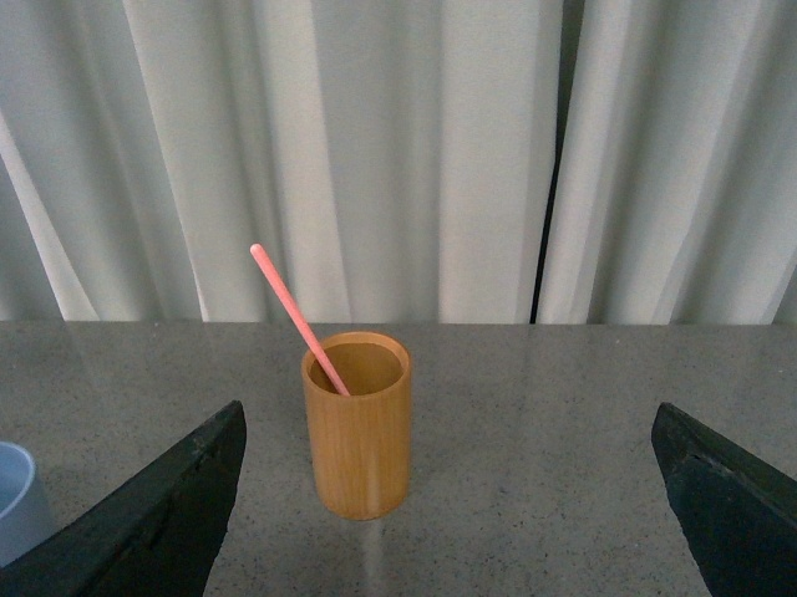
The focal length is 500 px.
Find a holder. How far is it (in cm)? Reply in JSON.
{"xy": [359, 435], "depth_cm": 34.0}
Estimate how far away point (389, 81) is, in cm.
51.1
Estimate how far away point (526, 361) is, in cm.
57.7
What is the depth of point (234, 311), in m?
0.662
